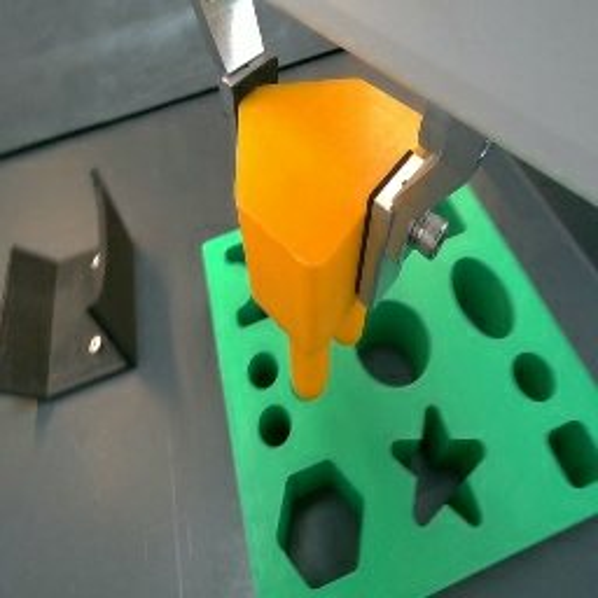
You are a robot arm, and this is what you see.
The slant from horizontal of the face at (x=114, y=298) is 90 degrees.
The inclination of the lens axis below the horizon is 56 degrees.
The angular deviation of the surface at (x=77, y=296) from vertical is 89 degrees.
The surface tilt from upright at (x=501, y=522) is 90 degrees.
